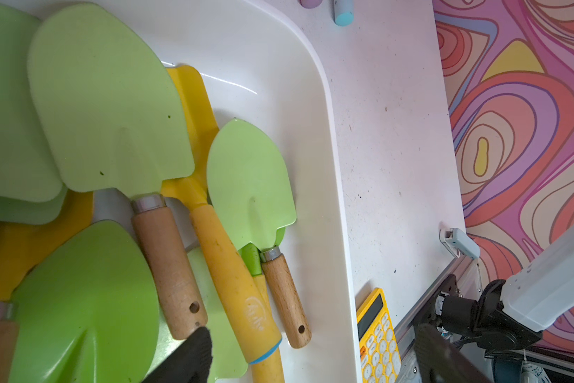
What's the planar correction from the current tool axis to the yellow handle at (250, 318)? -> Left by 3.8 cm / down by 3.2 cm.
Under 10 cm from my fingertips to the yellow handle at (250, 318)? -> Yes.
